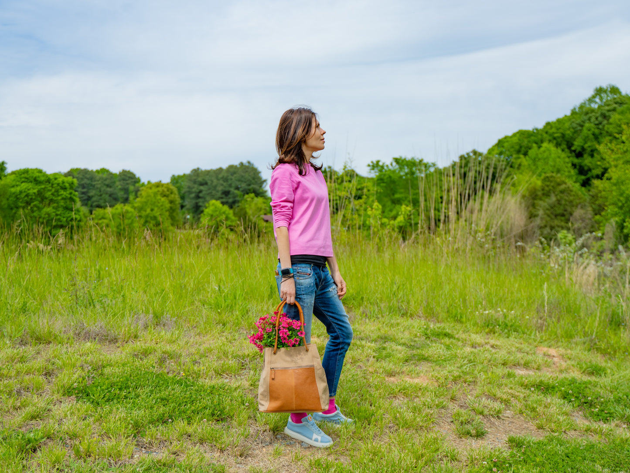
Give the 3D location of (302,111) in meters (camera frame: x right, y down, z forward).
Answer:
(-0.07, -0.67, 2.32)

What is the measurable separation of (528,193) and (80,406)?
16.8 m

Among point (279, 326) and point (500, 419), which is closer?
point (279, 326)

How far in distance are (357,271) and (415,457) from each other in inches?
133

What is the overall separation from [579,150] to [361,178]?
29.1 meters

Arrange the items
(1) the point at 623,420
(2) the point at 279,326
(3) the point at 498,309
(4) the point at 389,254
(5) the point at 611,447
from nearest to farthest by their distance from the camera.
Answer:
(2) the point at 279,326 < (5) the point at 611,447 < (1) the point at 623,420 < (3) the point at 498,309 < (4) the point at 389,254

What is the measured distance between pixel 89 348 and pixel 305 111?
2.52m

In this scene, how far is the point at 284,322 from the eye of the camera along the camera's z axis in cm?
211

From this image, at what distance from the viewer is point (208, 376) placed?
314 cm

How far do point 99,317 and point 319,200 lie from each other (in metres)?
2.72

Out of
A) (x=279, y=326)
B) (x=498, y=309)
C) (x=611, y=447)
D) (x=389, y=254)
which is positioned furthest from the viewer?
(x=389, y=254)

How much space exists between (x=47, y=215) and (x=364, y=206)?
5975 mm

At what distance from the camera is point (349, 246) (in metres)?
6.30

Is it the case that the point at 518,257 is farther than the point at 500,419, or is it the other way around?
the point at 518,257

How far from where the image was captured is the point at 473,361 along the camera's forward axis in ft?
12.7

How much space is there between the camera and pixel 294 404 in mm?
2131

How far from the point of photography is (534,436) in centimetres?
276

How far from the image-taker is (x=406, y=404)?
2.94 meters

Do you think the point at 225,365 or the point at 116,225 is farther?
the point at 116,225

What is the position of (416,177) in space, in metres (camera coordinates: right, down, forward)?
(4.07, -2.35, 17.22)

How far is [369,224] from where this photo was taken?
8.46 metres

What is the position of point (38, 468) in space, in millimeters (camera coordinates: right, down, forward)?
(-1271, 1066, 1975)

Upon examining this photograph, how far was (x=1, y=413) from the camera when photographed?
97.0 inches
